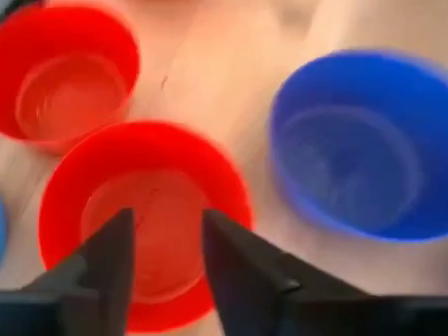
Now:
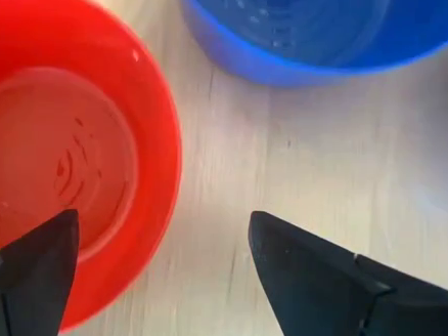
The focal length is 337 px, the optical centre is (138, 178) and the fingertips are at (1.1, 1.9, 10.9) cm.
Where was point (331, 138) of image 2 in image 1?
[357, 275]
